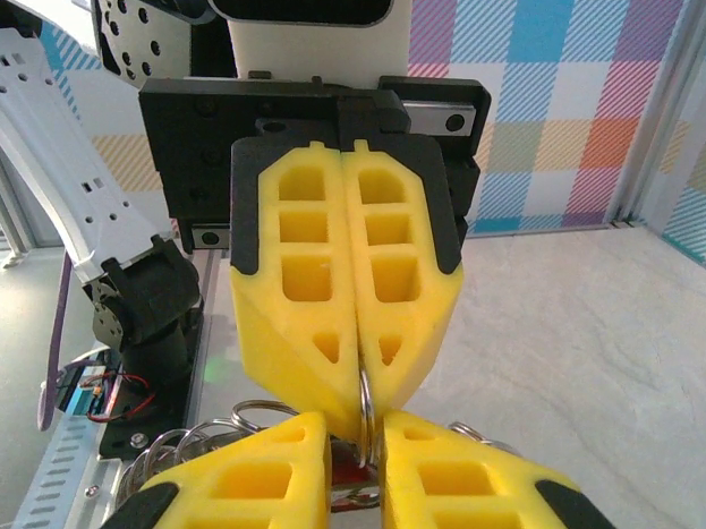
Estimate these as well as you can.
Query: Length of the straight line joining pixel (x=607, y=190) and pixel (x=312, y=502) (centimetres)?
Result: ~91.8 centimetres
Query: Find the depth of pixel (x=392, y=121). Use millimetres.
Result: ~116 millimetres
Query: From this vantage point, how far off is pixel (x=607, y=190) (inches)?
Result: ~32.5 inches
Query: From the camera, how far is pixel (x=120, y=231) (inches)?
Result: ~14.5 inches
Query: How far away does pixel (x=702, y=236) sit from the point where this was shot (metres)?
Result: ~0.700 metres
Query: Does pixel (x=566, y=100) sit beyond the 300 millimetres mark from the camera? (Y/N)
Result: Y
